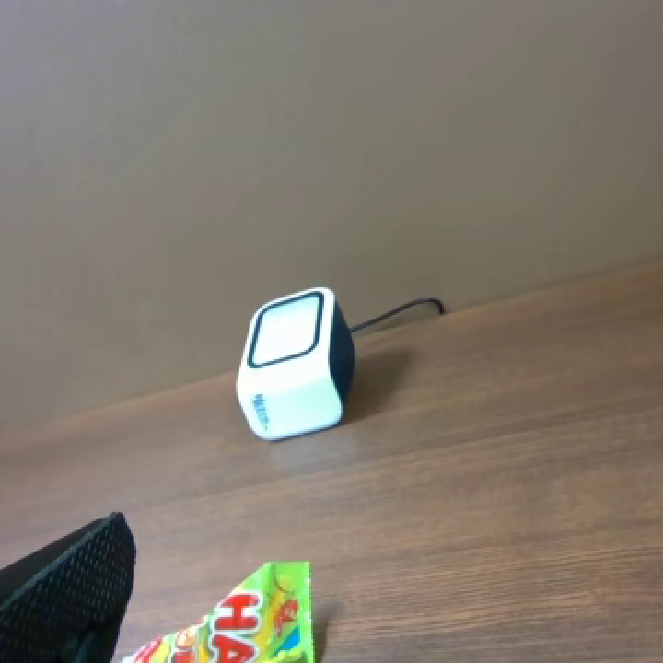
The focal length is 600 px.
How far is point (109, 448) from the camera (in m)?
0.639
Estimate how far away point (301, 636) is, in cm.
31.7
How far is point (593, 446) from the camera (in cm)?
38.2
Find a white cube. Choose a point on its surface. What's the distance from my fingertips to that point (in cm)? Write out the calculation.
Where the fingertips would meet: pixel (418, 548), depth ≈ 9.5 cm
White cube: pixel (297, 371), depth ≈ 50.3 cm
Forward = object depth - fingertip depth = 50.3 - 9.5 = 40.8 cm
Right of the fingertips ≈ -10.3 cm
Down from the fingertips ≈ 0.0 cm
Straight-line distance = √(forward² + right² + down²) = √(40.8² + (-10.3)² + 0.0²) = 42.1 cm
